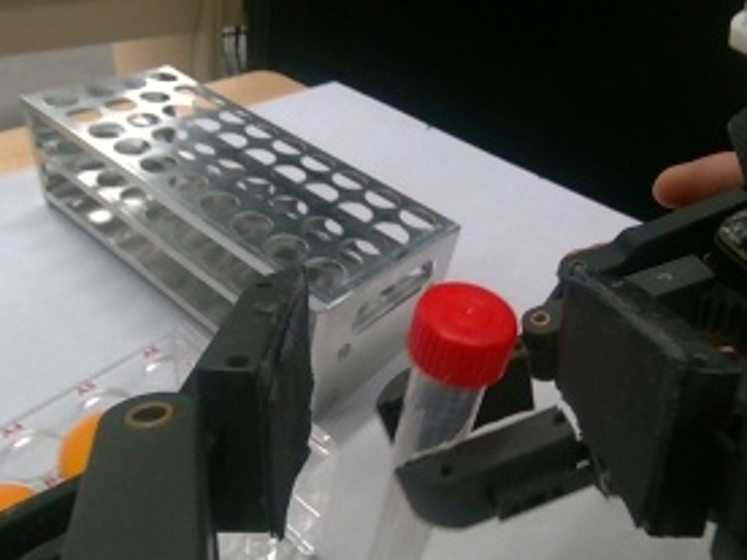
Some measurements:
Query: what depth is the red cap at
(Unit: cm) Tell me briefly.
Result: Looks like 11.1 cm.
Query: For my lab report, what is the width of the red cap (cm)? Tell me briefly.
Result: Roughly 1.9 cm.
